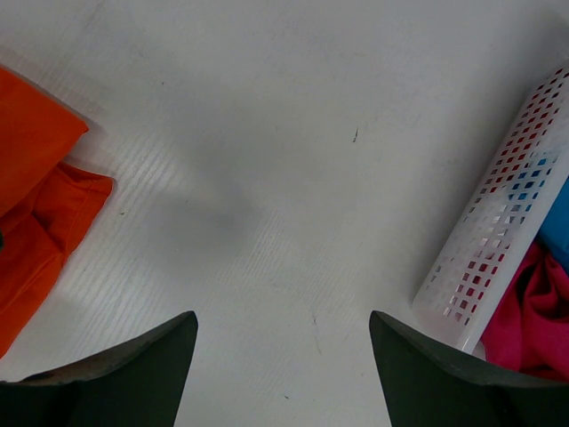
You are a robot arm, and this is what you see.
Please report the distance between the lens and the orange t-shirt near (x=36, y=178). Give it in mm.

217

